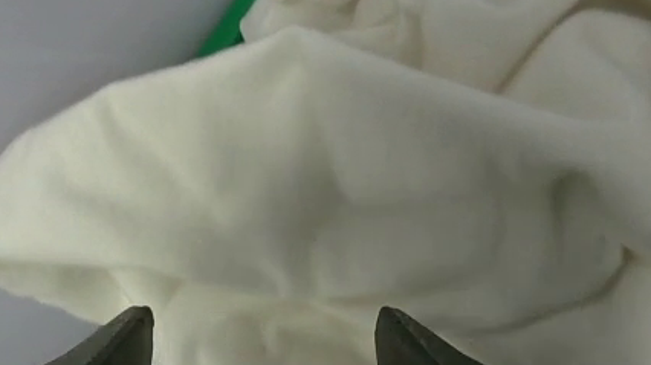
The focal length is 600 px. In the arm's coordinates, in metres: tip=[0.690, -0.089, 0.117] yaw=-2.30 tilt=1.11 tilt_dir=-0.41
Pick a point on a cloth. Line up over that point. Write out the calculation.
Cloth: pixel (587, 83)
Going straight down, the gripper lands at: (336, 325)
Error right in the image ≈ 0.075 m
Error up in the image ≈ 0.051 m
Image right, in the arm's axes = (cos(yaw), sin(yaw)) = (cos(-2.30), sin(-2.30)) = (-0.666, -0.746)
Image up, in the arm's axes = (-sin(yaw), cos(yaw)) = (0.746, -0.666)
Move = error right × image right + error up × image up = 0.075 × (-0.666, -0.746) + 0.051 × (0.746, -0.666) = (-0.012, -0.090) m
New position = tip + move = (0.690, -0.089) + (-0.012, -0.090) = (0.678, -0.179) m
Distance to move = √((-0.012)² + (-0.090)²) = 0.091 m
Lined up before moving (within 0.02 m)? 0.091 ≥ 0.02, so no
